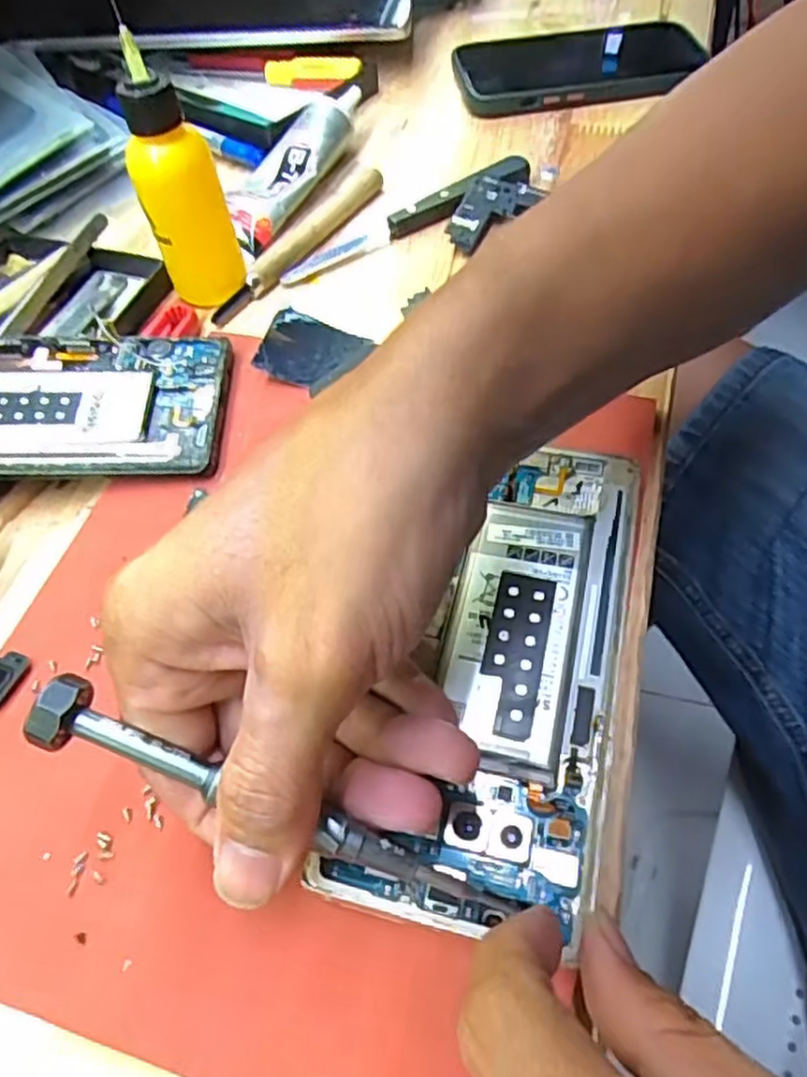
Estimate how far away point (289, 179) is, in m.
0.365
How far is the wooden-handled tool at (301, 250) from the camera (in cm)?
35.2
